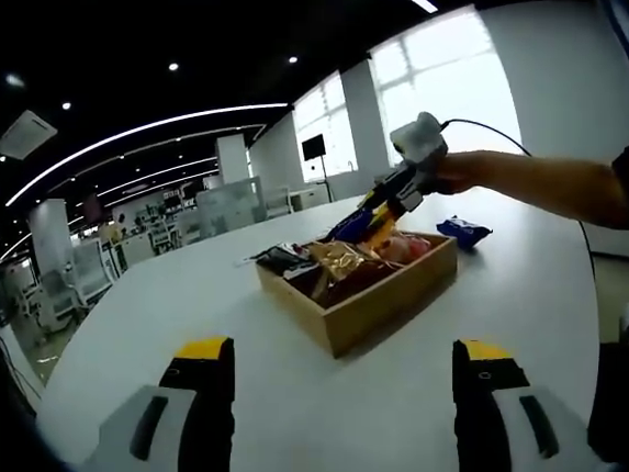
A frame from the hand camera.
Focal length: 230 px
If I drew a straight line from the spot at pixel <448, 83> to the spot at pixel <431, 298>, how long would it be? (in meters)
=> 2.67
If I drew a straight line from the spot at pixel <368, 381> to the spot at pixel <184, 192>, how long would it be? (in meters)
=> 6.17
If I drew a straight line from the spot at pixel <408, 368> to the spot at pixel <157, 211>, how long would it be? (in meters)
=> 6.39
